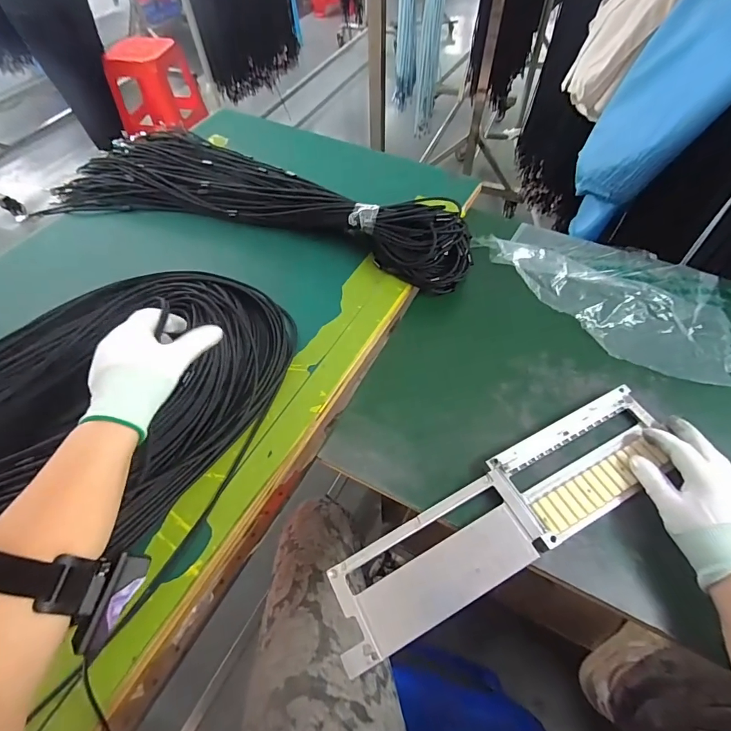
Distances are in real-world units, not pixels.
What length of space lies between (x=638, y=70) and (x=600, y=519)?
2.770ft

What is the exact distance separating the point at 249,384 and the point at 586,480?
1.252 feet

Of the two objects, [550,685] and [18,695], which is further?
[550,685]

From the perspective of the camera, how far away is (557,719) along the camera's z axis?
3.018ft

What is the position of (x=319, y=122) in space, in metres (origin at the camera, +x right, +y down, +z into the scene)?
(-0.272, -1.440, 2.433)

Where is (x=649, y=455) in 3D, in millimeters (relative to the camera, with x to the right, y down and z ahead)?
(303, 96, 438)

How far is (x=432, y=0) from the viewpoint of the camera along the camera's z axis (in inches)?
50.60

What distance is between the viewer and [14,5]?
1686 millimetres

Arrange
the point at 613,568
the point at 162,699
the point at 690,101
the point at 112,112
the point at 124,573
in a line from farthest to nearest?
the point at 112,112
the point at 162,699
the point at 690,101
the point at 613,568
the point at 124,573

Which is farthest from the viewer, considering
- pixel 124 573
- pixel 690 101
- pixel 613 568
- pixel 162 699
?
pixel 162 699

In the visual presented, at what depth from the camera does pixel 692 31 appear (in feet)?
2.24

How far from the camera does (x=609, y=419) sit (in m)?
0.47

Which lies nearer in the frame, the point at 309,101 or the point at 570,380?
the point at 570,380

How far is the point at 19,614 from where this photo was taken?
0.27 m

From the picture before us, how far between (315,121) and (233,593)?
96.66 inches

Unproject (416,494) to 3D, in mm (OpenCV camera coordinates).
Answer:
(54, 136, 431)

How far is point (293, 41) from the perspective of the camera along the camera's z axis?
7.146 ft

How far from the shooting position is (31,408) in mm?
462

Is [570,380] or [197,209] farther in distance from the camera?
[197,209]

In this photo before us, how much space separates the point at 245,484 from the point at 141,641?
0.499ft

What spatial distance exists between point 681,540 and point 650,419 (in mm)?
136

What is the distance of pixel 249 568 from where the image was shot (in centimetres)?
104.9

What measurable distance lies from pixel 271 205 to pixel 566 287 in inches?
17.95
